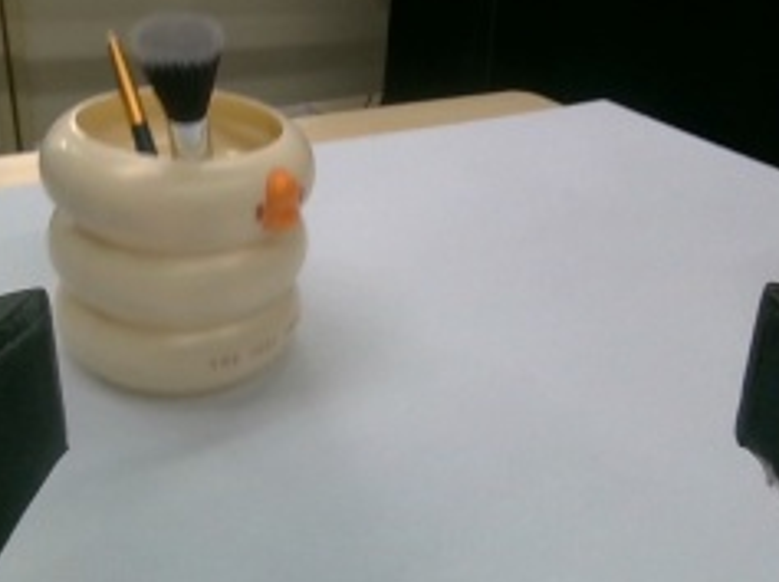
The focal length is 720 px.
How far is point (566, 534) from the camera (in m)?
0.246
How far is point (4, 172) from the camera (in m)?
0.487
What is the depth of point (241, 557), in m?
0.225
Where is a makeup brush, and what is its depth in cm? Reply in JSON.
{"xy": [175, 41], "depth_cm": 20.9}
